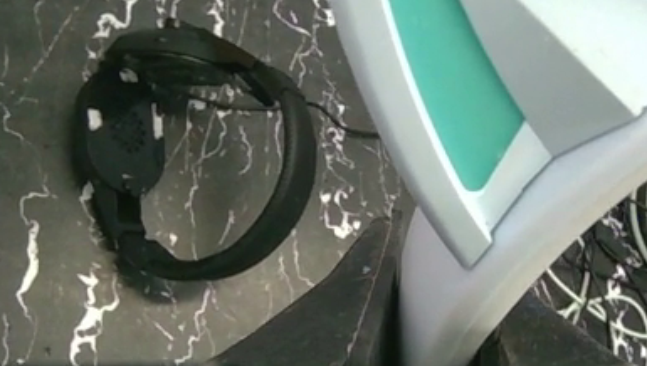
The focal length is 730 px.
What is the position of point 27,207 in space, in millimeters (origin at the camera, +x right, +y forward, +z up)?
(-198, 535, -16)

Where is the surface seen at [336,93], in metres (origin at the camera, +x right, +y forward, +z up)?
(0.014, 0.637, 0.078)

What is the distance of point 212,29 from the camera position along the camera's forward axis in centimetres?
61.4

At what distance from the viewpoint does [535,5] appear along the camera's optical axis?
0.07 m

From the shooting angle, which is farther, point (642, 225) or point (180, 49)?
point (642, 225)

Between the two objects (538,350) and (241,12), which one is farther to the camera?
(241,12)

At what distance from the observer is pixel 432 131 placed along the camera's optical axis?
3.15 inches

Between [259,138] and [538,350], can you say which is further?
[259,138]

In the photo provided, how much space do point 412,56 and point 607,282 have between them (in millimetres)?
671

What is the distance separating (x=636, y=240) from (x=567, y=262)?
0.10 metres

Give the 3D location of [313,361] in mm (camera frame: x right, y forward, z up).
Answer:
(-1, 83, -20)

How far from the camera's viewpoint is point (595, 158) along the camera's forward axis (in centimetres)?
7.4

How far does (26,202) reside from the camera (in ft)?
1.76

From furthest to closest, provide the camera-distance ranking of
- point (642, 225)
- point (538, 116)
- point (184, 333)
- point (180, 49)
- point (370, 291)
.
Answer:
point (642, 225), point (184, 333), point (180, 49), point (370, 291), point (538, 116)

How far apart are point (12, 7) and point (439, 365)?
1.806 feet

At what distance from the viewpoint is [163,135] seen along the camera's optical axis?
1.897 feet

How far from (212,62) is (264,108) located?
4.47 inches

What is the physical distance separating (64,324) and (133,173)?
0.11 meters

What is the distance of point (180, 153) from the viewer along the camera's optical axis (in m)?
0.58

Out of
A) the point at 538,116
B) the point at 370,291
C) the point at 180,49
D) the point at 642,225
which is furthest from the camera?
the point at 642,225

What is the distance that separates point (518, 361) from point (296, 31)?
1.908 ft

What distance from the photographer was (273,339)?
0.09m

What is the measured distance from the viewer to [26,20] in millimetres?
566
